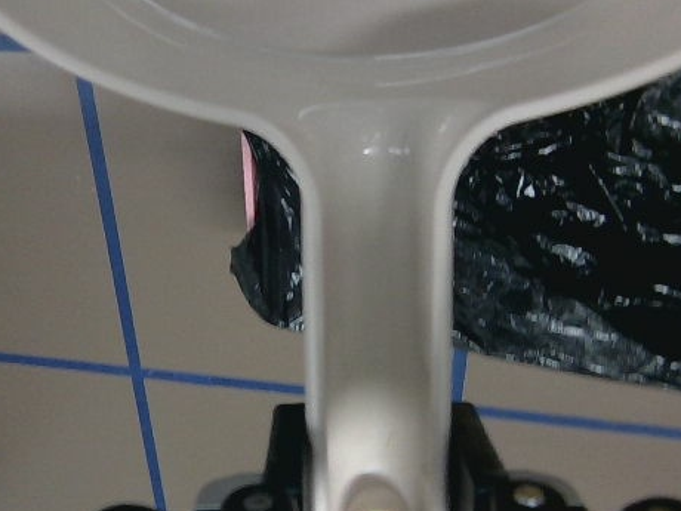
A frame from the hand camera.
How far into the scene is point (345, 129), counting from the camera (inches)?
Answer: 5.8 inches
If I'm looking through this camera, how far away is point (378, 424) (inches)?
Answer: 5.7 inches
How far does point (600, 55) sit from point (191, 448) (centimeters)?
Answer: 46.7 centimeters
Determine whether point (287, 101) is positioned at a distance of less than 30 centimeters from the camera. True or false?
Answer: True
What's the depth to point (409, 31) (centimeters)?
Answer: 18.8 centimeters
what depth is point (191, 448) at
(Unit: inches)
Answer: 21.5 inches
